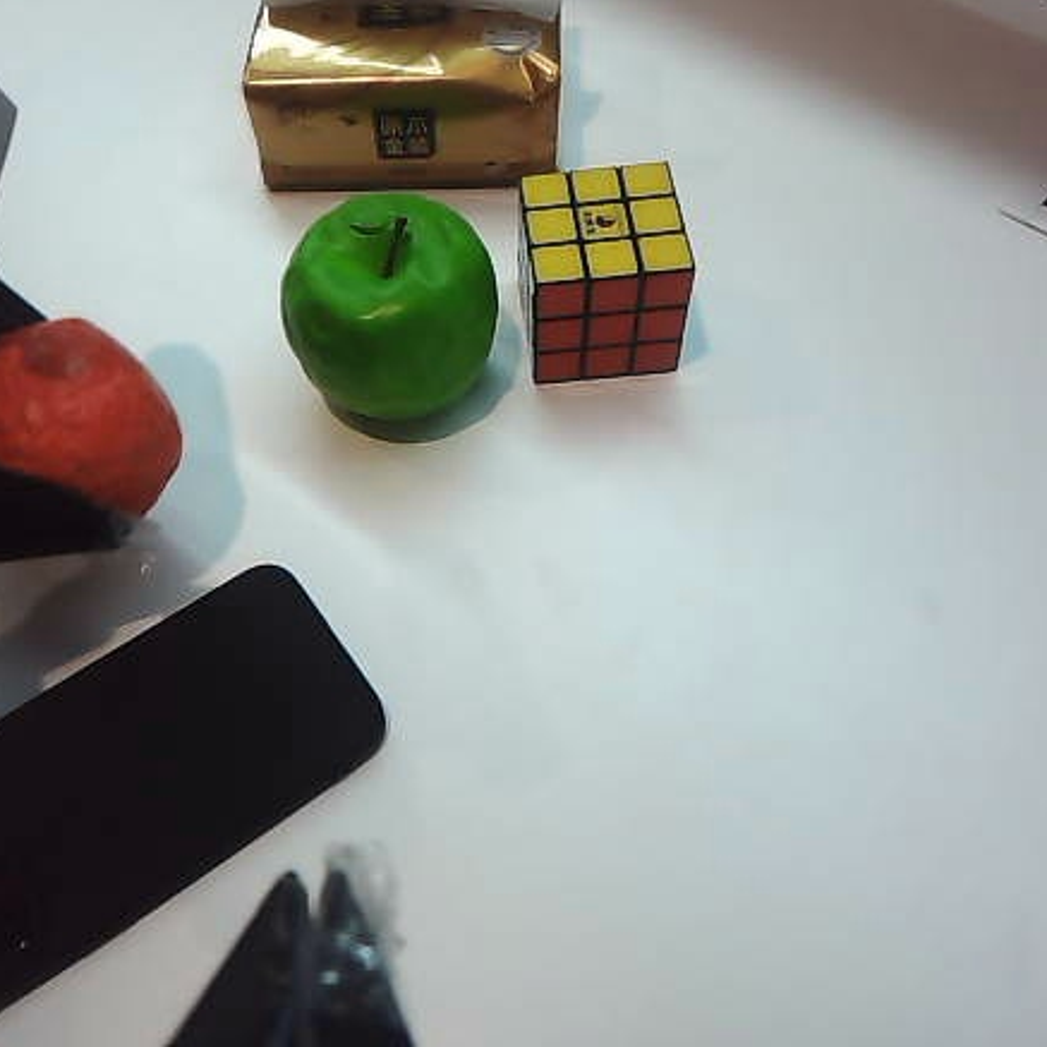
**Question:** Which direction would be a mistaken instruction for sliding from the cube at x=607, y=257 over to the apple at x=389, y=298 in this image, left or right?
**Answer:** right

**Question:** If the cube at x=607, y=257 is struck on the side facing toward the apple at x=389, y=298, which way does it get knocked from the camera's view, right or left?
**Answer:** right

